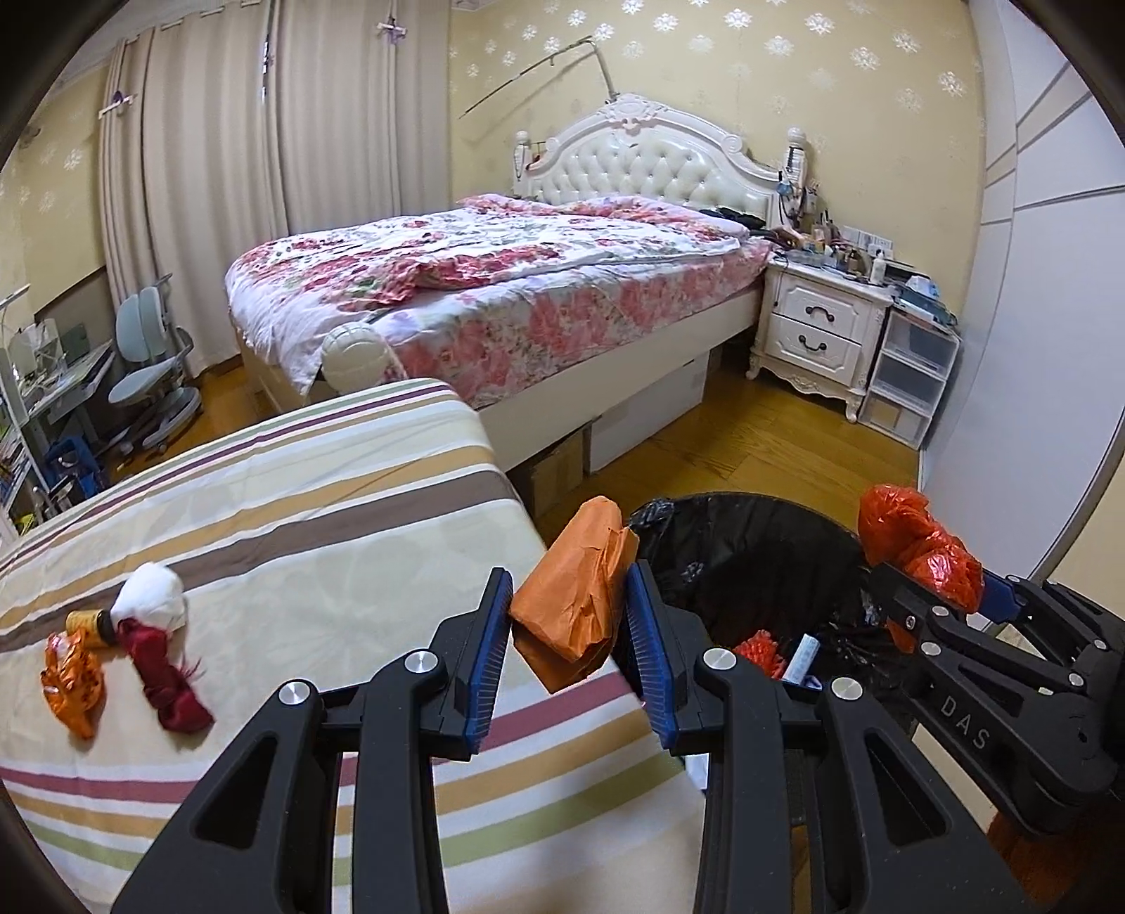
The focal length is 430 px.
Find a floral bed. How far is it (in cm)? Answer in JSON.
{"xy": [491, 280], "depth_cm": 70.5}
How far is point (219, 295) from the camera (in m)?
1.777
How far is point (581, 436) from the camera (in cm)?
111.3
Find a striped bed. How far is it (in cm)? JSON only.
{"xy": [316, 507], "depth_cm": 23.8}
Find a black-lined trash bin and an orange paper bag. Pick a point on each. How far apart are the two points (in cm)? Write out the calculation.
Black-lined trash bin: pixel (731, 541), depth ≈ 34.4 cm
Orange paper bag: pixel (577, 595), depth ≈ 10.7 cm
Gap in the image plane ≈ 13.8 cm
Depth gap = 34.4 − 10.7 = 23.7 cm
Straight-line distance = √(gap in the image plane² + depth gap²) = √(13.8² + 23.7²) = 27.4 cm
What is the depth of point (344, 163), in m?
1.945
